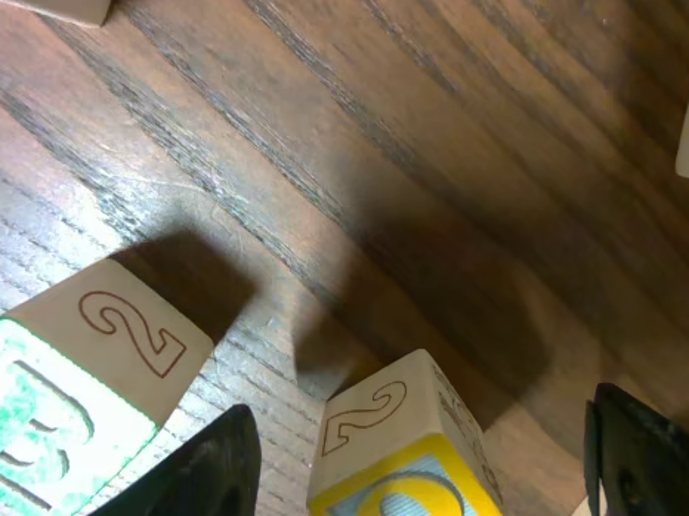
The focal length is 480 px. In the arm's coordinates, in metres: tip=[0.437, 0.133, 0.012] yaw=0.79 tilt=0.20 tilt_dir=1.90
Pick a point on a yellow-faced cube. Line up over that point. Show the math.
Yellow-faced cube: at (402, 473)
Where the gripper would land: (408, 435)
Gap right in the image: about -0.002 m
Gap up in the image: about 0.001 m
Image right, in the arm's axes = (cos(yaw), sin(yaw)) = (cos(0.79), sin(0.79)) = (0.704, 0.710)
Image up, in the arm's axes = (-sin(yaw), cos(yaw)) = (-0.710, 0.704)
Move = gap right * image right + gap up * image up = -0.002 * (0.704, 0.710) + 0.001 * (-0.710, 0.704) = (-0.002, -0.001) m
Target = tip + move = (0.437, 0.133) + (-0.002, -0.001) = (0.435, 0.132) m
Length of the move = sqrt((-0.002)^2 + (-0.001)^2) = 0.002 m
Already lined up (within 0.02 m)? 0.002 < 0.02, so yes
